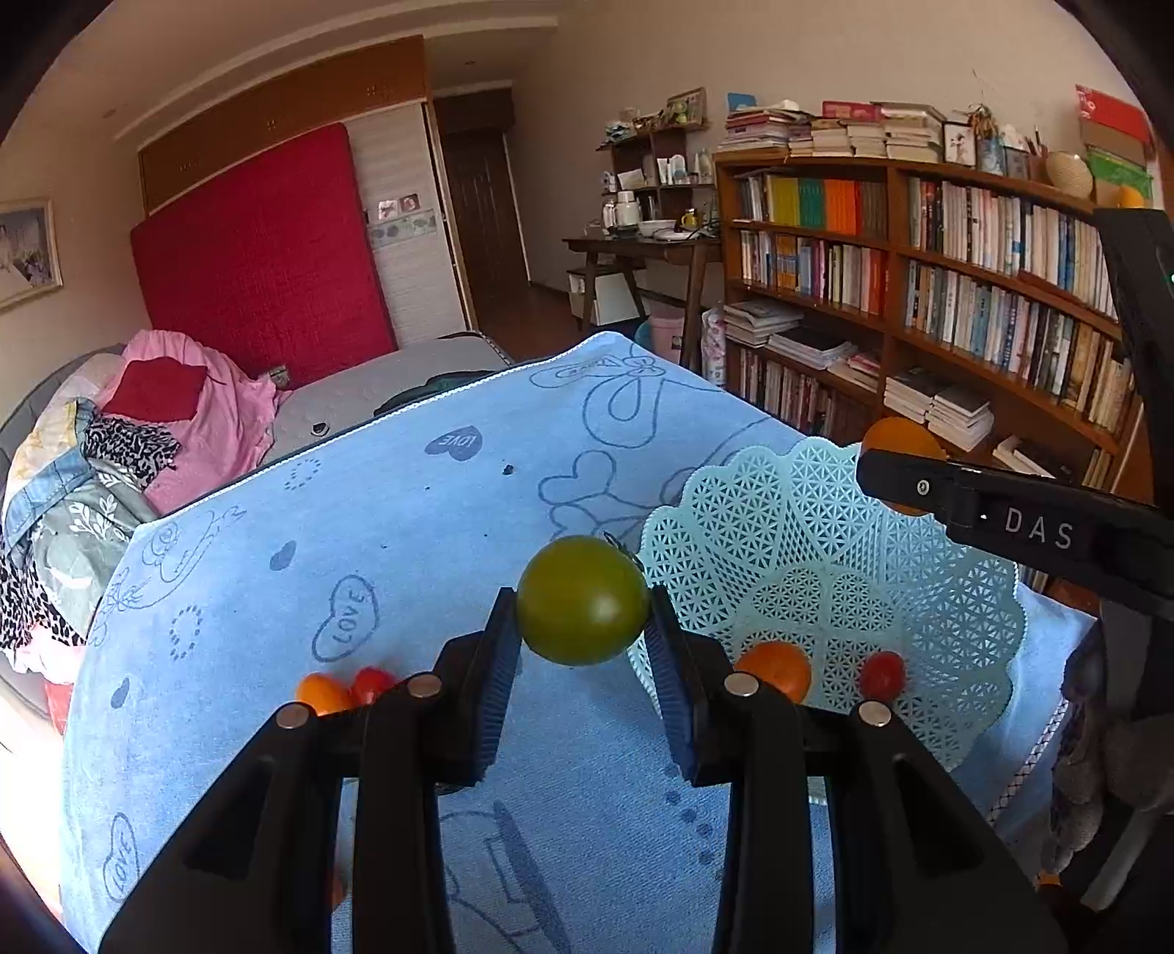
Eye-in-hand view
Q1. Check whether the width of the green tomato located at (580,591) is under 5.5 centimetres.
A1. Yep

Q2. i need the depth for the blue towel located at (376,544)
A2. The blue towel located at (376,544) sits about 35.0 centimetres away.

